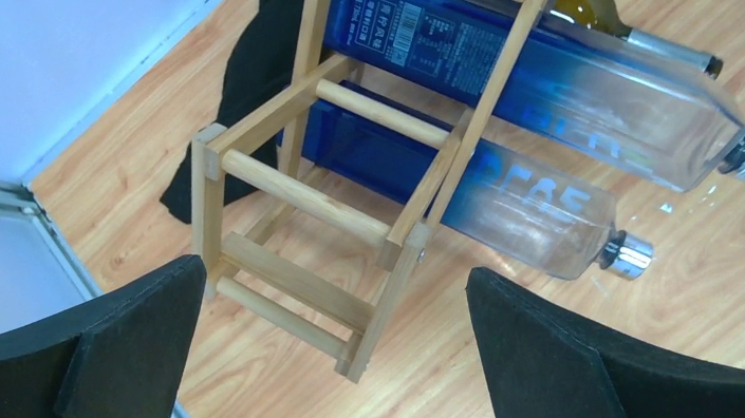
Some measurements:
Q: In which direction, right or left, would the light wooden wine rack seen at (233,253) travel across the frame if it were taken away from the middle?
A: Left
Q: What sign is the blue bottle seen at (628,106)'s horizontal offset from centre if leftward counts as positive, negative or positive?
A: Negative
